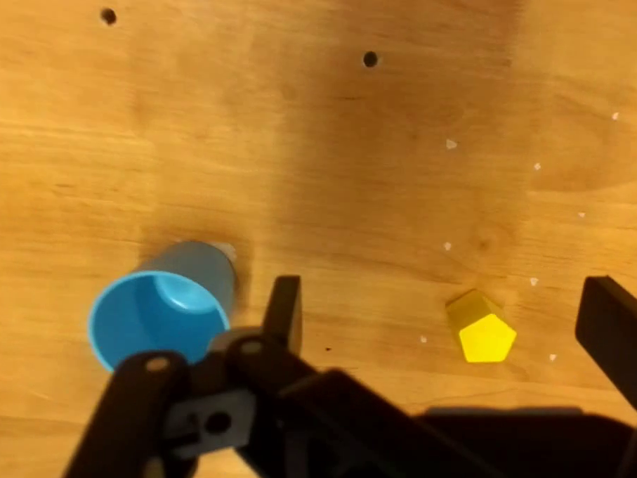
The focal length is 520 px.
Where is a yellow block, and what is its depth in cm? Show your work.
Pixel: (485, 332)
Edges: (465, 293), (498, 361)
Span in pixels = sqrt((498 - 465)^2 + (361 - 293)^2) = 76 px
Physical span: about 5.4 cm
Depth = focal length * physical span / span in pixels = 520 * 5.4 / 76 = 36.9 cm
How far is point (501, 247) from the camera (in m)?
0.378
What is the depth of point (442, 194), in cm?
36.3
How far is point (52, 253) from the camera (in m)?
0.368
